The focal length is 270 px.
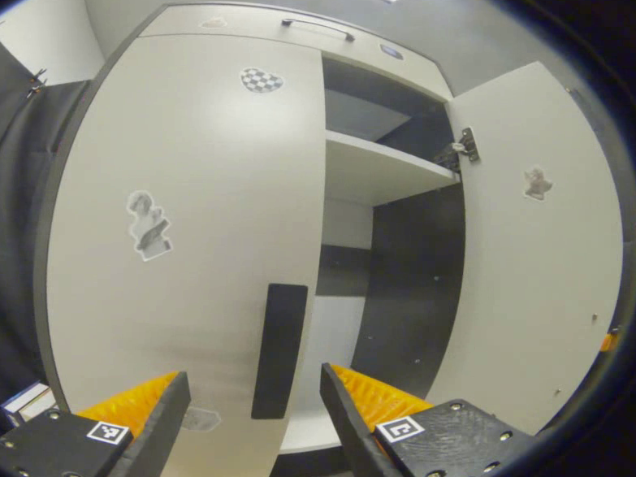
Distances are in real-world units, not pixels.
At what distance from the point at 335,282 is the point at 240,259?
1.311ft

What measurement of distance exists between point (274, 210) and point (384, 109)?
35.8 centimetres

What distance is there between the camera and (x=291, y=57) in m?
0.255

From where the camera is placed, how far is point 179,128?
0.195 m

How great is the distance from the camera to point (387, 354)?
48.9cm

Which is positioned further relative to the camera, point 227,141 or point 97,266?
point 227,141

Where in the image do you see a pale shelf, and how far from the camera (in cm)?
(375,172), 38.9 cm

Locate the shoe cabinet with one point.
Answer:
[302, 22]

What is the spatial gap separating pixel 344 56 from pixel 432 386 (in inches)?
23.23

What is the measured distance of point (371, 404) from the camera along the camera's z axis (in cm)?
9.6

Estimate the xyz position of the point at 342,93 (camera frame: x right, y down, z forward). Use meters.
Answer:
(0.058, -0.276, 0.381)

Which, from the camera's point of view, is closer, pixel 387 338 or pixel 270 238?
pixel 270 238

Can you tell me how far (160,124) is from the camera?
0.188 m

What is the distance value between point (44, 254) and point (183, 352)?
0.169 m

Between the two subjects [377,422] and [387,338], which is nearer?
[377,422]

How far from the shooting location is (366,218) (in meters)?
0.628

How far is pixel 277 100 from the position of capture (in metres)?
0.239

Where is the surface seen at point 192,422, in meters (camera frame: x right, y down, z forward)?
(-0.109, 0.212, 0.173)

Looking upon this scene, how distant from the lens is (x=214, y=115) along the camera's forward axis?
0.210 metres
